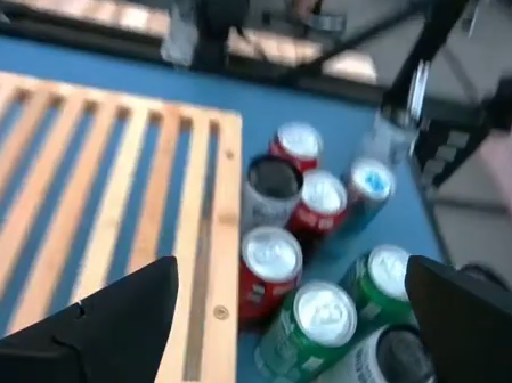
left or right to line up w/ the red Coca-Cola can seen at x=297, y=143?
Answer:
Right.
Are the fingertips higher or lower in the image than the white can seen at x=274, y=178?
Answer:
Lower.
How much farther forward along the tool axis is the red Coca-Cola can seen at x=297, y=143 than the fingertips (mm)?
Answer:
Around 325 mm.
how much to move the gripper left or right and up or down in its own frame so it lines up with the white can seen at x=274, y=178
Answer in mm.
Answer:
Right: 3 mm and down: 34 mm.
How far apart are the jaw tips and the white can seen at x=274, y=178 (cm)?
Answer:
Around 23.6 cm.
